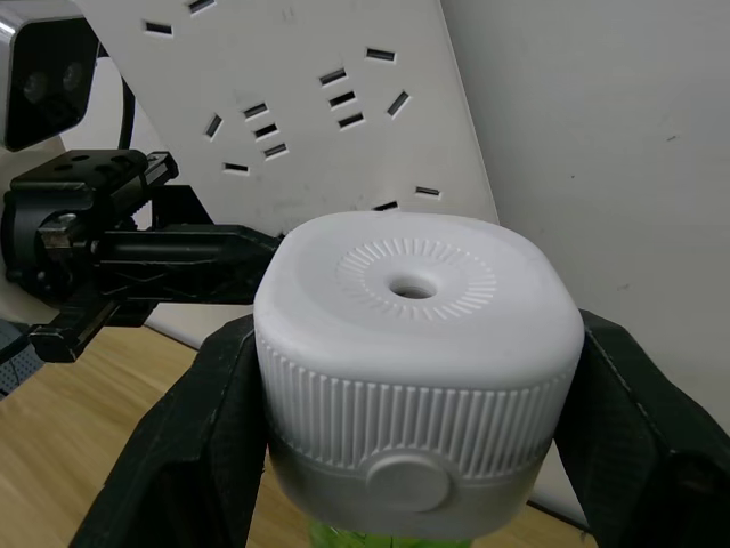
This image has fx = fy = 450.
At what distance from the camera does point 317,169 appear? Answer in cm. Round it. Number only. 13
I want to know how far point 32,272 is from the camera. Answer in cm. Round it. Number only. 13
How much greater is the camera distance to point 224,38 than to point 526,295? Answer in cm. Round it. Number only. 3
Find which of point 183,55 and point 640,441 lies farther from the camera. point 183,55
What distance separates point 418,365 from the camera? Answer in cm. Round it. Number only. 6
how far is it point 224,38 to point 418,365
Answer in cm. Round it. Number only. 10
